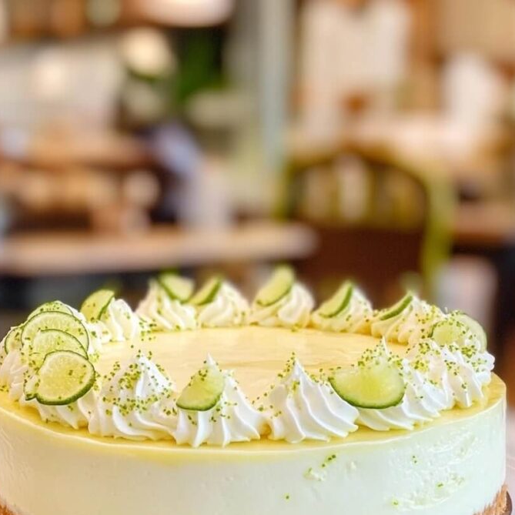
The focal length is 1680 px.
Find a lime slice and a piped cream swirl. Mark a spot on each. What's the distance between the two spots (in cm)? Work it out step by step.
Lime slice: at (369, 385), depth: about 72.3 cm
Piped cream swirl: at (305, 408), depth: about 71.4 cm
Gap in the image plane: about 3.0 cm
Depth gap = 72.3 - 71.4 = 0.9 cm
Straight-line distance = sqrt(gap in the image plane^2 + depth gap^2) = sqrt(3.0^2 + 0.9^2) = 3.1 cm
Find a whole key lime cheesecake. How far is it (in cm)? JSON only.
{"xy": [245, 432], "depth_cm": 71.9}
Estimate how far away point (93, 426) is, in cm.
73.3
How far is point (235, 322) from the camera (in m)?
0.97
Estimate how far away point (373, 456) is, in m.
0.72
